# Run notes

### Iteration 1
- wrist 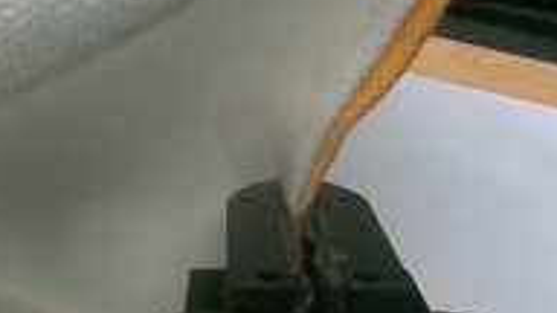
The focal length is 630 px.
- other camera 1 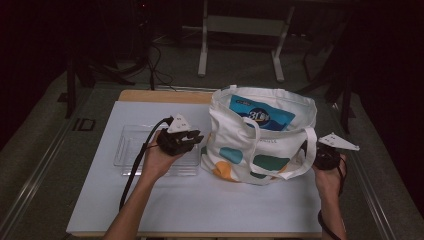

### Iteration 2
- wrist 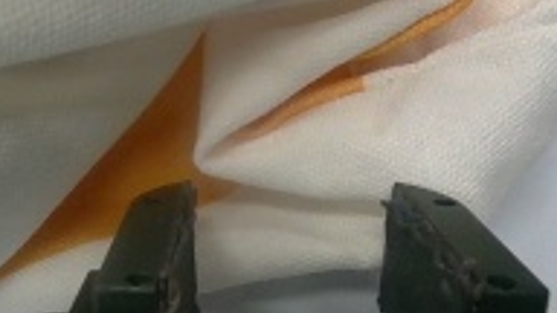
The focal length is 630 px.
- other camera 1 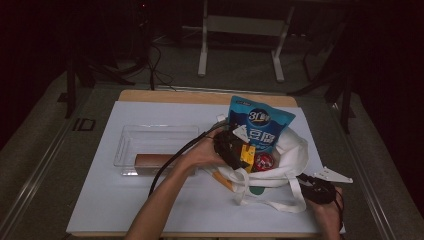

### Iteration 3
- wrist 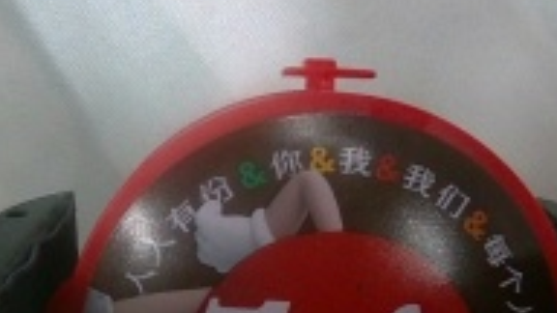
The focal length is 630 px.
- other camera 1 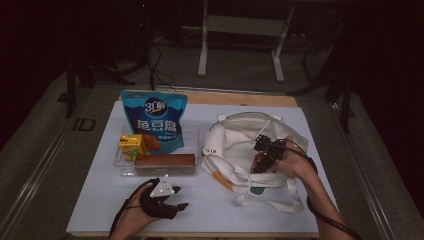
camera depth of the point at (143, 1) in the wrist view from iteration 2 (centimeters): 7.7
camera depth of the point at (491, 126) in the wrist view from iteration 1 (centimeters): 33.0
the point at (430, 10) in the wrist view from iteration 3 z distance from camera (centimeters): 15.0
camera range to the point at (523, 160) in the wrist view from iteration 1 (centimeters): 31.0
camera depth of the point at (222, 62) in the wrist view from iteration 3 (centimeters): 14.6
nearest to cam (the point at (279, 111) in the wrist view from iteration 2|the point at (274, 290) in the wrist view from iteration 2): point at (279, 111) in the wrist view from iteration 2
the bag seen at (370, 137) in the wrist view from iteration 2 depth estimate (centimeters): 10.2
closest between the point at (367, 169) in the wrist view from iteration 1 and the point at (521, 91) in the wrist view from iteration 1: point at (367, 169) in the wrist view from iteration 1
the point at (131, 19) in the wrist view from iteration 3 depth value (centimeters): 14.4
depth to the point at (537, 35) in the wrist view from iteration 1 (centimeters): 175.7
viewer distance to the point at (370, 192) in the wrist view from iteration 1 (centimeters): 28.3
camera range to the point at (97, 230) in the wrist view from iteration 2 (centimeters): 10.7
